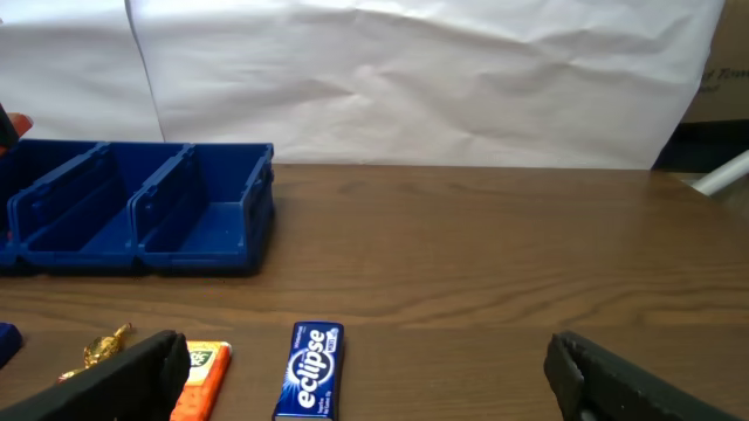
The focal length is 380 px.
Judging by the camera image, is 'the gripper is not to the right of the blue pack located at [308, 401]' true or false?
Options: true | false
Answer: false
Annotating this image, I draw a line starting at the gripper and ending at the blue pack located at [308, 401]. Does it head right or left?
Options: left | right
Answer: left
